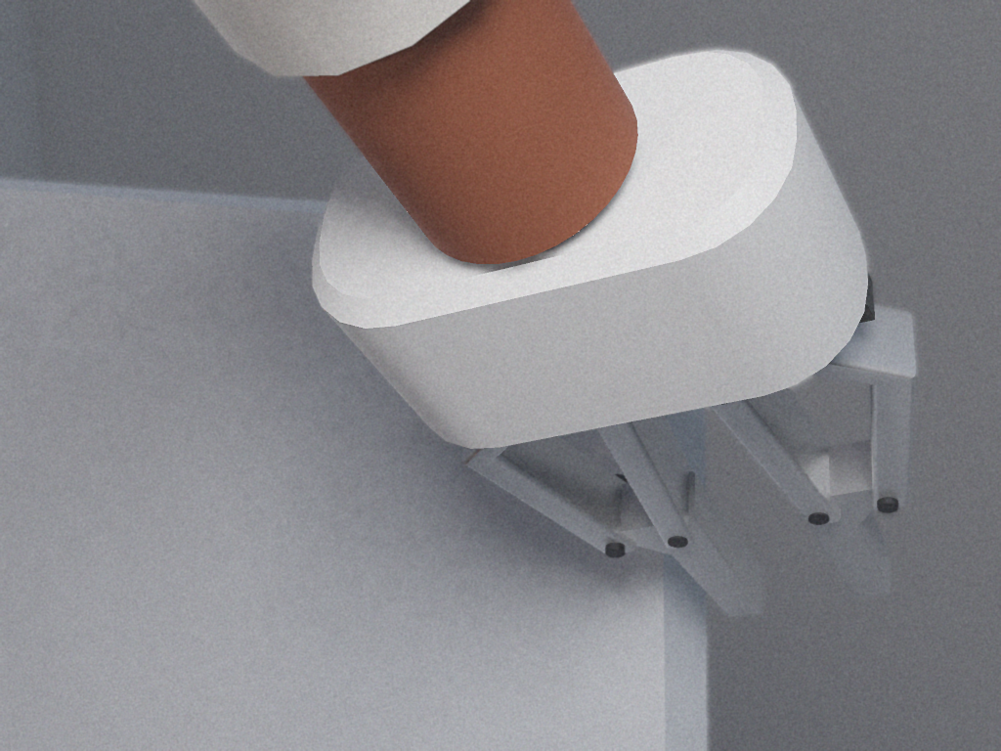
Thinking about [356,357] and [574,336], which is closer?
[574,336]

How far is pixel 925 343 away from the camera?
2442mm

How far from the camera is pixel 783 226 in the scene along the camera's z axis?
29.0 cm

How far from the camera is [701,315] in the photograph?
0.980 ft

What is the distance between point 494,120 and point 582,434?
18.8 centimetres

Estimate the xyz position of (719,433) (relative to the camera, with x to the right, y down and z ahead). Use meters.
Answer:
(0.334, 0.088, 2.688)

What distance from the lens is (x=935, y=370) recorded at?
2.440 m

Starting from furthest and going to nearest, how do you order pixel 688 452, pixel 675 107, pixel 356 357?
pixel 356 357 → pixel 688 452 → pixel 675 107

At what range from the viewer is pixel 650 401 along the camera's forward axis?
1.054ft

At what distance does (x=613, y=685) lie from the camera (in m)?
0.458

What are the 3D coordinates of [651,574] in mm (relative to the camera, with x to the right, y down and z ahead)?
(38, 50, 443)

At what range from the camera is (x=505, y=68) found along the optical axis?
0.870ft

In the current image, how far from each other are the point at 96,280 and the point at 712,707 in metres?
2.352

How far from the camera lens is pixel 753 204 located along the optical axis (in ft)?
0.934

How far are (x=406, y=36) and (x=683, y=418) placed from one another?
210 millimetres

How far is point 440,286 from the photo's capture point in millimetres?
303

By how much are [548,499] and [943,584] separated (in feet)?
7.270

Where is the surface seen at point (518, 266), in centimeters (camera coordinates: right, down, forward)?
(0.3, -1.8, 29.7)

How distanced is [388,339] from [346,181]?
0.116ft

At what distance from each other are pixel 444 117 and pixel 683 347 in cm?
6.6

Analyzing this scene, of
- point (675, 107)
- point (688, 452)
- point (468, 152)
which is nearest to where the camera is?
point (468, 152)

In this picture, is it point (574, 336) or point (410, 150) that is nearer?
point (410, 150)
